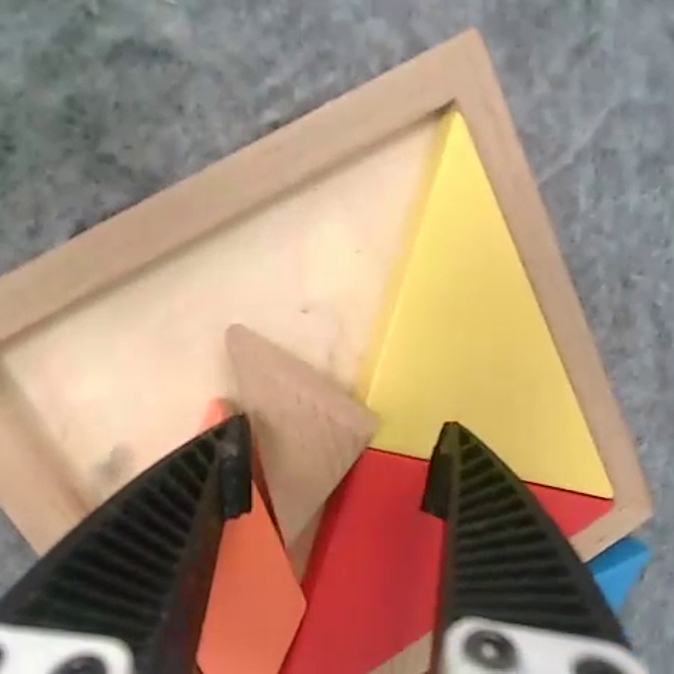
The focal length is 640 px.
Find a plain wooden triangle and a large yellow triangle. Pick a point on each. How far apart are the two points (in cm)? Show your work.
Plain wooden triangle: at (296, 416), depth ≈ 13.9 cm
Large yellow triangle: at (473, 351), depth ≈ 15.0 cm
Gap in the image plane ≈ 4.4 cm
Depth gap = 15.0 - 13.9 = 1.1 cm
Total distance = sqrt(gap in the image plane^2 + depth gap^2) = sqrt(4.4^2 + 1.1^2) = 4.5 cm
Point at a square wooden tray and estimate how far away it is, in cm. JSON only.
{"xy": [193, 212], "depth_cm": 12.9}
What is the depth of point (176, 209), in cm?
12.8
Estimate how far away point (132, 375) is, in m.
0.13
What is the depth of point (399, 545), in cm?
15.0
